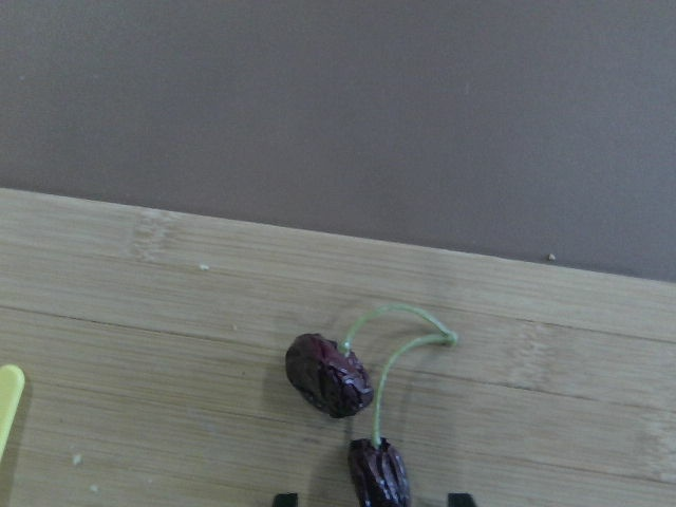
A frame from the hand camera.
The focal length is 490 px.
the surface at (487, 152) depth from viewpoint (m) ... 0.19
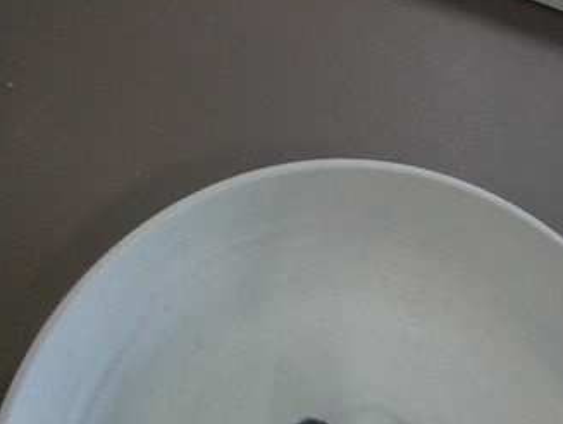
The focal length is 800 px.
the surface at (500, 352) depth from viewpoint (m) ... 0.25
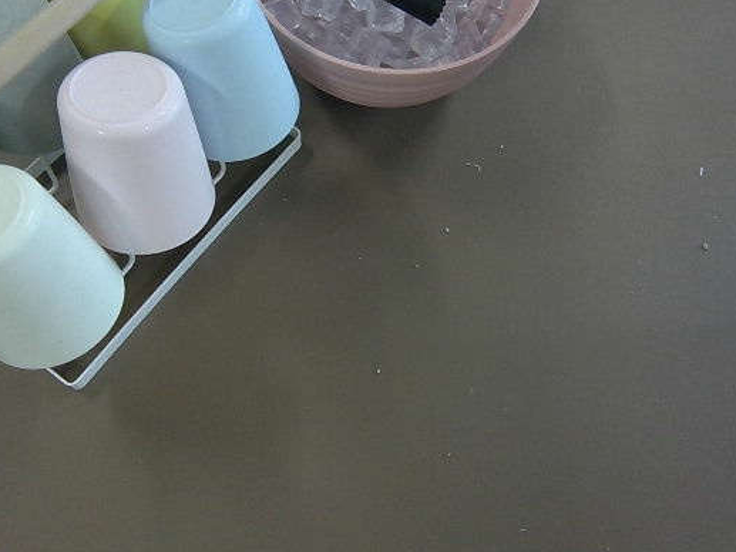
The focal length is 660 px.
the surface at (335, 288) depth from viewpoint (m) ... 0.44
